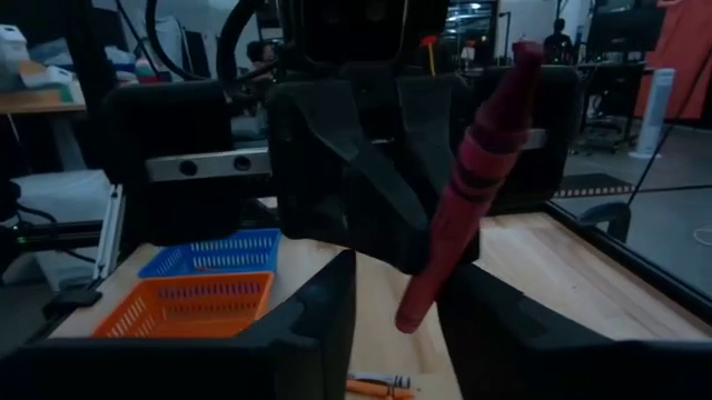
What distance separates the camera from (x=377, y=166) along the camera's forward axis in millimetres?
106

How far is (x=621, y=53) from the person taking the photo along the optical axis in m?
3.770

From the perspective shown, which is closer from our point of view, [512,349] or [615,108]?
[512,349]

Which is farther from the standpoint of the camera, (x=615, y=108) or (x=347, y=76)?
(x=615, y=108)

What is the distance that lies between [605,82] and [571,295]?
471.4cm

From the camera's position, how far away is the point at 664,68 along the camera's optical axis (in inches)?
146.17

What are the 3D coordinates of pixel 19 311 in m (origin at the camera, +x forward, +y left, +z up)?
(1.830, 1.728, -0.561)

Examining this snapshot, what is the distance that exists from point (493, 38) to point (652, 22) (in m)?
1.806

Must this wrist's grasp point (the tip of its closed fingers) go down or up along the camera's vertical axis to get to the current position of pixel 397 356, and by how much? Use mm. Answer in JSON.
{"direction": "down", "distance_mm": 136}

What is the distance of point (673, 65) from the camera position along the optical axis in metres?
3.744

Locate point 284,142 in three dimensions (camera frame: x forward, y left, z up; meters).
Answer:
(0.132, 0.027, 0.021)

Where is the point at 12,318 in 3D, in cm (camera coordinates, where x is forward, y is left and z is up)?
(178.2, 171.4, -57.8)

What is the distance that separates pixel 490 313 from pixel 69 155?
2665 millimetres

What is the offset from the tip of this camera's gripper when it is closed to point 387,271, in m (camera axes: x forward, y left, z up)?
(0.397, -0.029, -0.079)

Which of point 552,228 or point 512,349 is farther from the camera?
point 552,228

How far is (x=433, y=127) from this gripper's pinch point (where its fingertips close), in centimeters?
5.0

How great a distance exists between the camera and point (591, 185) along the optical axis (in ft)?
9.856

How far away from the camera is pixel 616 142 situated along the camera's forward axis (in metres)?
4.059

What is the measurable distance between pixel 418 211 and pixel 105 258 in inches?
23.41

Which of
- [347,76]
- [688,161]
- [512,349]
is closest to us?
[512,349]

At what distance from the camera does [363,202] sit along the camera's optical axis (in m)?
0.107

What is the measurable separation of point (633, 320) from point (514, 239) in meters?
0.204

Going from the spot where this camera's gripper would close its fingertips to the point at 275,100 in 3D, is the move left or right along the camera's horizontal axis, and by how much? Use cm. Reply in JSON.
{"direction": "left", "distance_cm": 4.0}

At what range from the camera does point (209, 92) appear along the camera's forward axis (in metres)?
0.136

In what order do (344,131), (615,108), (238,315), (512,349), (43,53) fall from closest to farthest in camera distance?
(512,349)
(344,131)
(238,315)
(43,53)
(615,108)

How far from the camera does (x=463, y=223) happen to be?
3.07 inches

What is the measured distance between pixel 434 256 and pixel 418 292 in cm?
1.4
